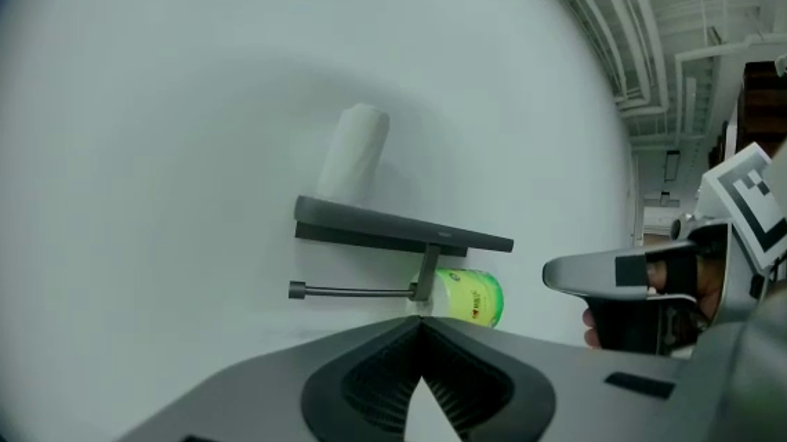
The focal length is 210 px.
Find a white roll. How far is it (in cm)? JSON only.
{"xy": [351, 152], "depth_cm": 18.8}
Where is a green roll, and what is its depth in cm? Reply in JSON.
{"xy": [467, 297], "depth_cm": 22.6}
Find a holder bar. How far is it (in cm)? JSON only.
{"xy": [351, 292], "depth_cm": 19.4}
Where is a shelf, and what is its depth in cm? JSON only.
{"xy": [402, 232], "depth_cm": 19.4}
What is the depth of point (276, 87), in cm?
19.4
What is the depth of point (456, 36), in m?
0.32
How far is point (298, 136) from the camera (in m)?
0.22
